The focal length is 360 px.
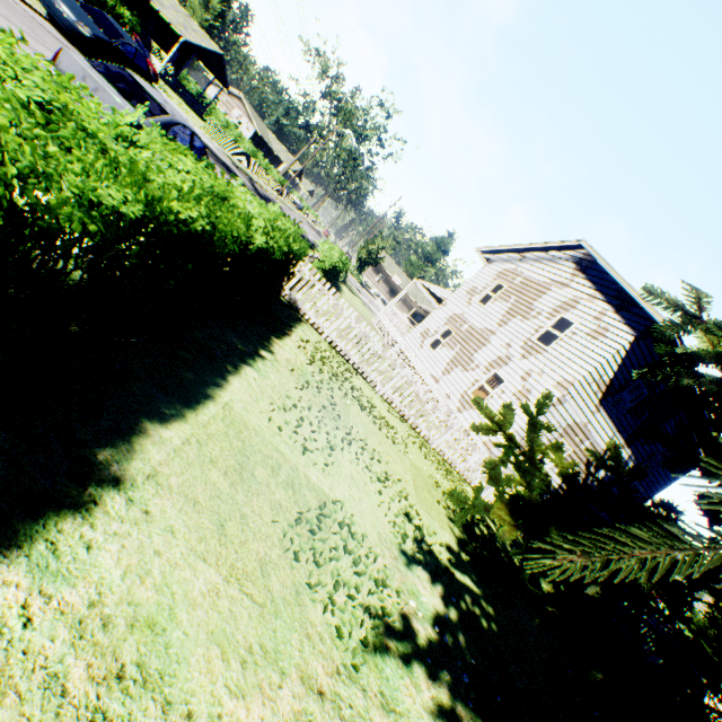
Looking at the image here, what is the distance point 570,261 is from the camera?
16609 millimetres

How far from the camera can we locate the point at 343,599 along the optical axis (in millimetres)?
3648

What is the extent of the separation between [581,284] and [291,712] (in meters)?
17.2

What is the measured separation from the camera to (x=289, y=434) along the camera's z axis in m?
5.19

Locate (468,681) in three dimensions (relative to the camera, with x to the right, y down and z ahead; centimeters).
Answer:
(128, 381, 429)

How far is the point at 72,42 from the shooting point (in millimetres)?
14109

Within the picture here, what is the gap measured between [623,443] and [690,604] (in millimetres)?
13227

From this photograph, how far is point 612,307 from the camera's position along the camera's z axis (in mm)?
13688

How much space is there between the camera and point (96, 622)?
2.01 metres

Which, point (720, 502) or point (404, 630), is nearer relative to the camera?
point (404, 630)

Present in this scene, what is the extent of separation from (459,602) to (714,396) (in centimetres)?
449

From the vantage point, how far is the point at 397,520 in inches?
234

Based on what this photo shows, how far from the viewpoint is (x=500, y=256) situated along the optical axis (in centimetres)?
2055

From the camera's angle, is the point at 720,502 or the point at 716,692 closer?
the point at 716,692

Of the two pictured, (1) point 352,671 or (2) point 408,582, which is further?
(2) point 408,582

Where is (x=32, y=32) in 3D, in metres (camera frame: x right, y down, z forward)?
(-9.35, -9.35, 10.27)

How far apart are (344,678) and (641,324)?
1423 cm

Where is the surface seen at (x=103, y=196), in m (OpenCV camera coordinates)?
(-1.47, -0.94, 2.06)

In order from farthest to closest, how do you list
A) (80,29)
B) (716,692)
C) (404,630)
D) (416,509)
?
(80,29) → (416,509) → (404,630) → (716,692)

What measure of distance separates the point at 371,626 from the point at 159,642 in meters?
2.15

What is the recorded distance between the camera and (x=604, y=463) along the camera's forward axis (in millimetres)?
3260

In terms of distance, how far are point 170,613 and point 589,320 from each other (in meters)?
15.7

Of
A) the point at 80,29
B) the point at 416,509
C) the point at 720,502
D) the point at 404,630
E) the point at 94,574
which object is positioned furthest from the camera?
the point at 80,29
